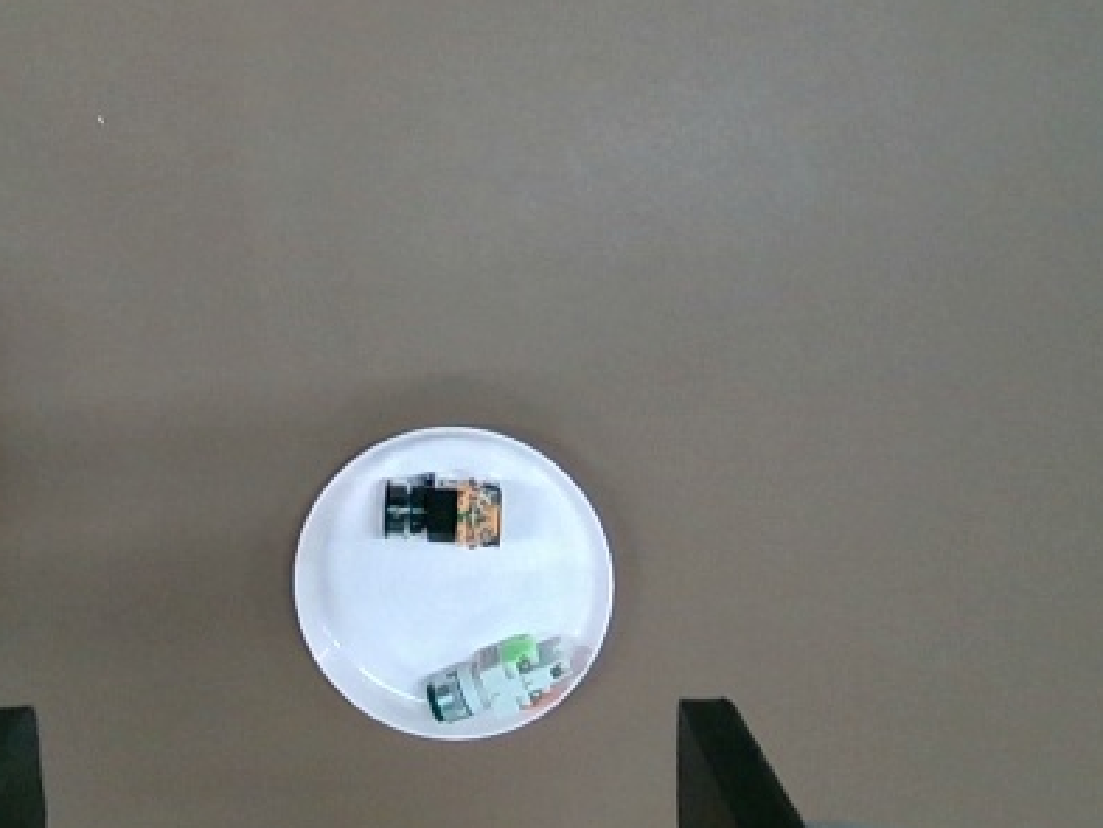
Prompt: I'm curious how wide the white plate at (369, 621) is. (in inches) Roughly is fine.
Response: 7

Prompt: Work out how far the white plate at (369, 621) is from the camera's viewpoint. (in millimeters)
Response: 642

